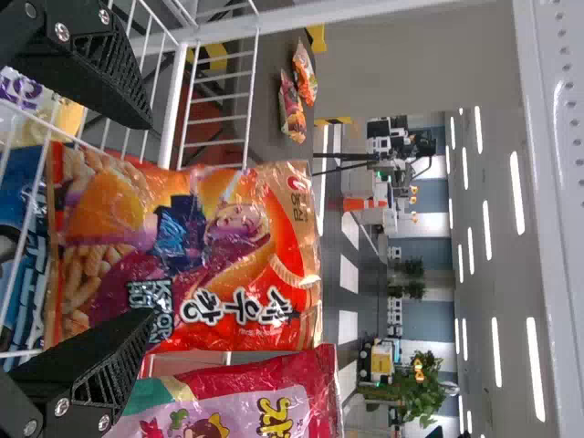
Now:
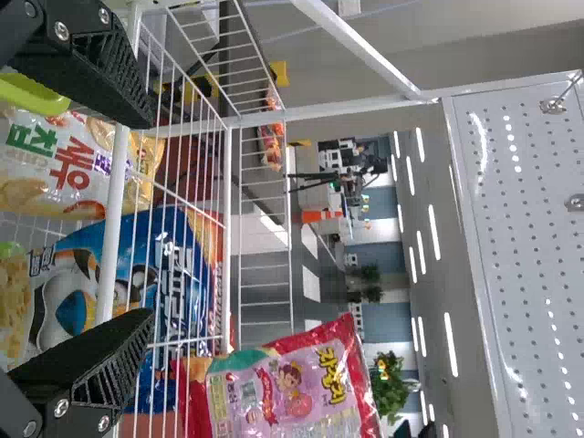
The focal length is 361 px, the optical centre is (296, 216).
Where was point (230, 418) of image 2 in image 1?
out of view
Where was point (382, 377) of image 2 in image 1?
[418, 377]
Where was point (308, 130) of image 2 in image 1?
[349, 105]
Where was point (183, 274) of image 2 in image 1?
hidden
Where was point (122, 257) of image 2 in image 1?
out of view
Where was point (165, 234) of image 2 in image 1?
hidden
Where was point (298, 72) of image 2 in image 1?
[339, 37]
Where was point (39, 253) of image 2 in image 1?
out of view
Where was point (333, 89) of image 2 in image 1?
[378, 57]
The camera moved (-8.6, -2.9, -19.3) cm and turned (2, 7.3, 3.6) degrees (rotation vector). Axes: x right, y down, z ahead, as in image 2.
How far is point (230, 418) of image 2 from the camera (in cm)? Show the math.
Match in image 1: out of view, so can't triangulate
Depth by eye ≈ 39.0 cm
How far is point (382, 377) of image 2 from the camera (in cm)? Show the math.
Match in image 1: (418, 377)
Lens distortion: small
With the camera's turn undone = (418, 377) rotated by (-2, -7.3, -3.6) degrees = (380, 380)
Disparity in y = 380 − 377 = 3 px, too small to triangulate
Depth by eye ≈ 679.8 cm
